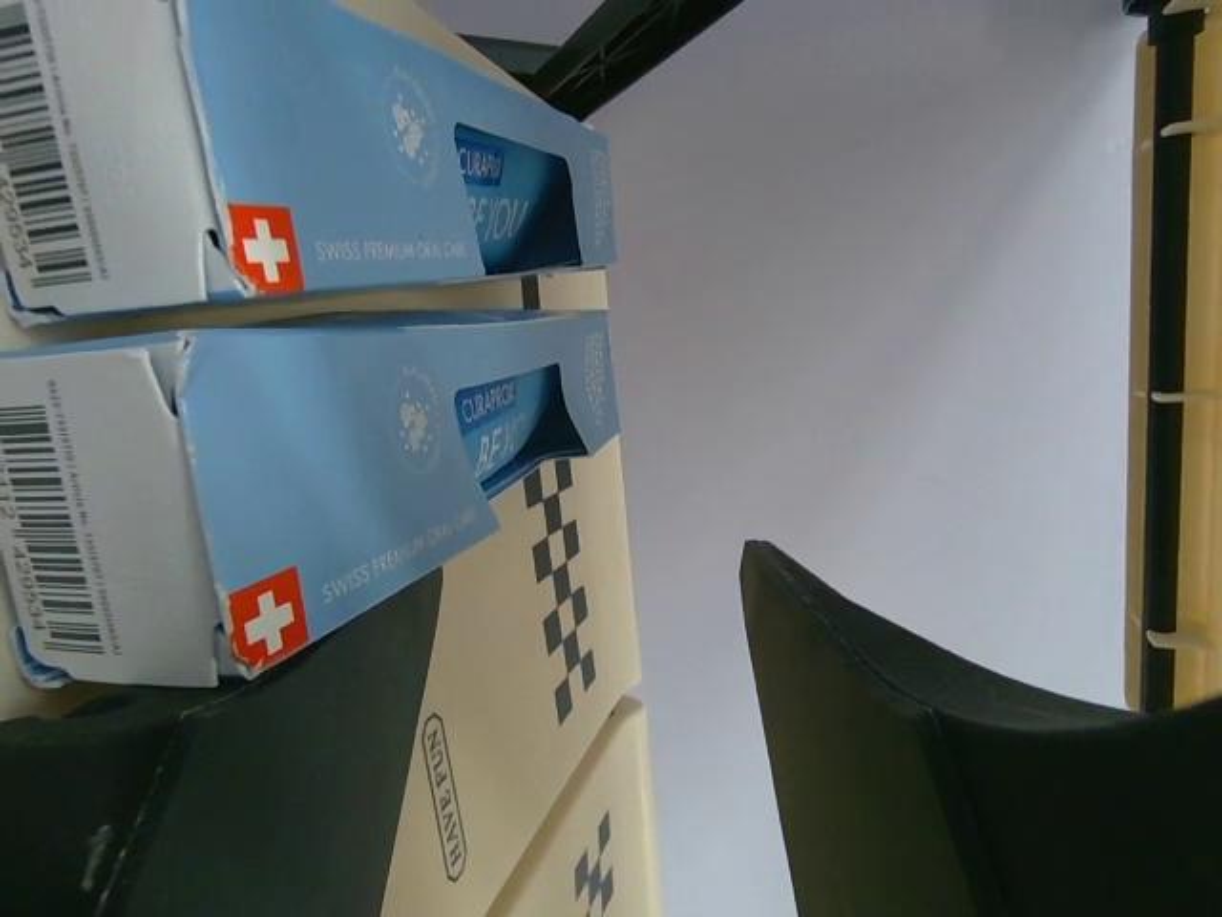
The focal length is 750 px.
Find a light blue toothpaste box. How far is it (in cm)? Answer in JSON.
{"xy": [218, 491], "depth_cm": 7.8}
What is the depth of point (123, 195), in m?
0.08
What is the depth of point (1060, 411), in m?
0.32
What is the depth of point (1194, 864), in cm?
3.7
